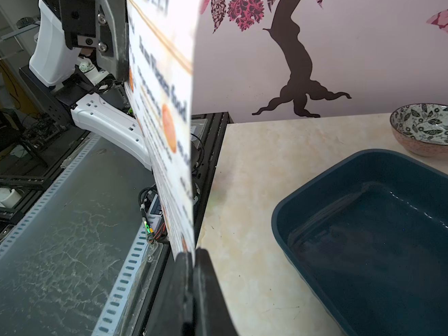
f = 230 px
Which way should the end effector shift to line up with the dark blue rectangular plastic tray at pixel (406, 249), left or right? Right
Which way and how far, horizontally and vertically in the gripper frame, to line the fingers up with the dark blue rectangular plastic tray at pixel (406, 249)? 299 millimetres right, 190 millimetres down
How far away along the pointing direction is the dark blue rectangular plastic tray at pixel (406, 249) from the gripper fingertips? 160 millimetres
